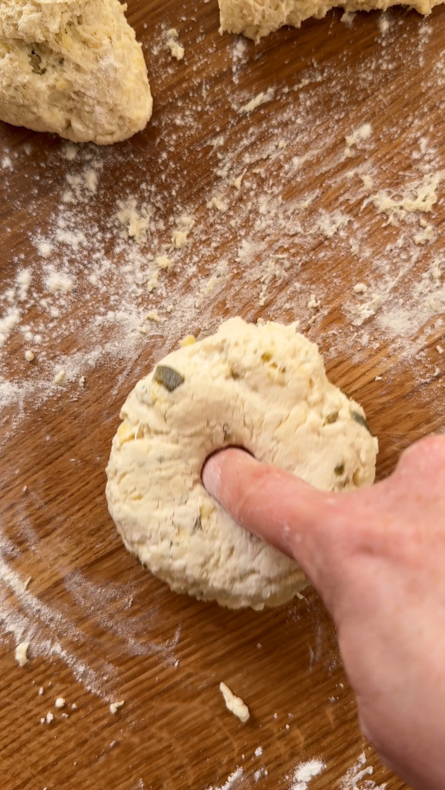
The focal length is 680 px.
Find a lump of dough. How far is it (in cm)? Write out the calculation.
Location: (213, 417)
Edge pixels: (161, 578), (299, 334)
Apparent size = sqrt((299 - 161)^2 + (578 - 334)^2) = 280 px
True size: about 9.5 cm
Distance = focal length * true size / apparent size = 680 * 9.5 / 280 = 23.1 cm
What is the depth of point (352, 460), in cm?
22.9
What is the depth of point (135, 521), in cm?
23.5
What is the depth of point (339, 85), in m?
0.271
